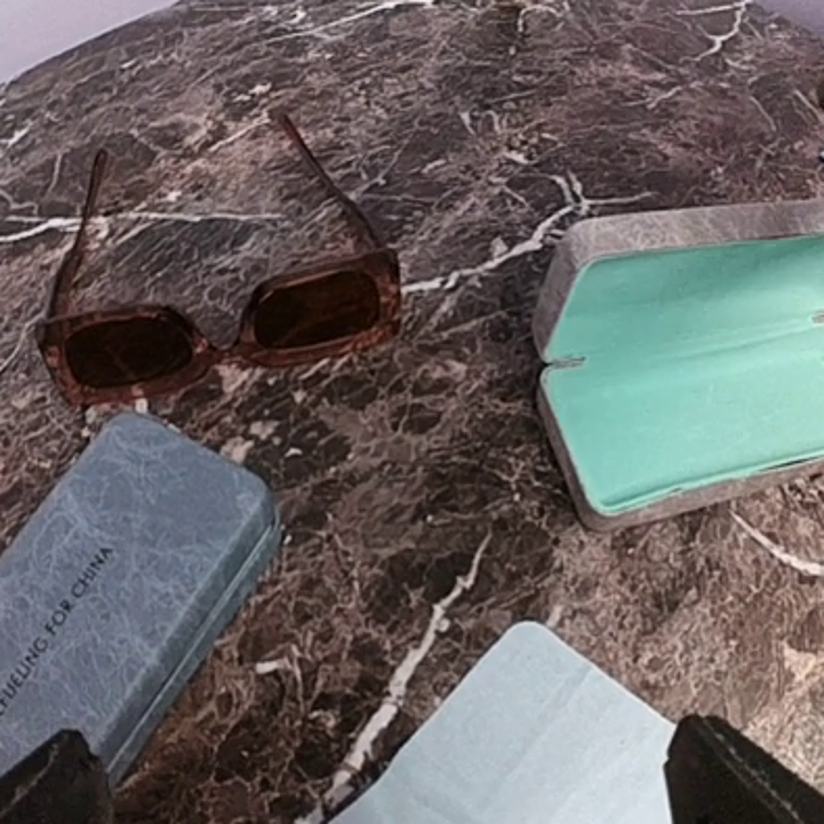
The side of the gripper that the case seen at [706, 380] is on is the right.
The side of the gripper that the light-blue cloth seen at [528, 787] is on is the right.
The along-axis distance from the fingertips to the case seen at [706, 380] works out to 197 millimetres.
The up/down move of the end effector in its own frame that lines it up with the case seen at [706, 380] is 22 millimetres down.
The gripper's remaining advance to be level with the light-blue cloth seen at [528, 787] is 67 millimetres.
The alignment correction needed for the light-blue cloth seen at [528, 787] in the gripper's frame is 45 millimetres to the right and 104 millimetres down.
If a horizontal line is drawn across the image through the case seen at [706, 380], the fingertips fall below it.
